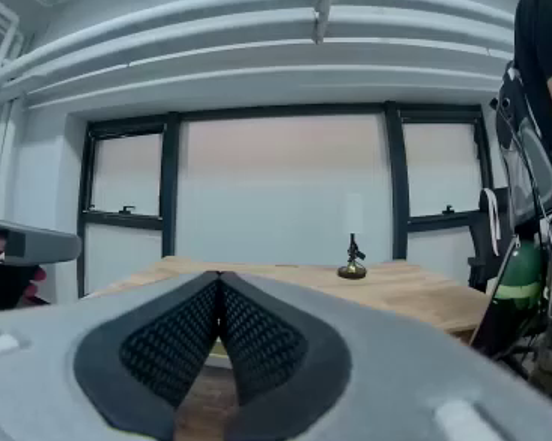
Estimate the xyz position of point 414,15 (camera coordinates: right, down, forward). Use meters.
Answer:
(0.874, -1.076, 0.921)

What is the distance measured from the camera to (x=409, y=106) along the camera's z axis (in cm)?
144.8

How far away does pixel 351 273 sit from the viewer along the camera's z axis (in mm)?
1039

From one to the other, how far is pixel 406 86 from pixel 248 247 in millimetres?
1468

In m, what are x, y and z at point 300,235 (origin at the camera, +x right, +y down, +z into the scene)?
(0.163, 0.103, 1.598)

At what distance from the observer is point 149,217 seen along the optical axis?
1573mm

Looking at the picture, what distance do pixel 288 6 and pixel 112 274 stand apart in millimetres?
2241

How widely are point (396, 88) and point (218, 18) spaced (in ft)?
3.727

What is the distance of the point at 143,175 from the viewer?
1.582m

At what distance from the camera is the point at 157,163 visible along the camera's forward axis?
5.141 ft

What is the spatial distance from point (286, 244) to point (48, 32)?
2983 millimetres

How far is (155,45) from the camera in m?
0.889

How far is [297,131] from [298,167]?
259 mm

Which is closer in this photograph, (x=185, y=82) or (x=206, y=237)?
(x=185, y=82)

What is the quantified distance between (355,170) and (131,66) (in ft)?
5.558

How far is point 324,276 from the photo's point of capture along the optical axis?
1.071 metres

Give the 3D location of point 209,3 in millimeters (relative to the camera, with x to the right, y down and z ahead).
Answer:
(-246, -927, 674)

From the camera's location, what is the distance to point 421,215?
154.0cm

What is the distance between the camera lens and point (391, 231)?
1.586m

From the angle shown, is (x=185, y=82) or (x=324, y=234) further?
(x=324, y=234)

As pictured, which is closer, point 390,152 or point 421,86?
point 421,86
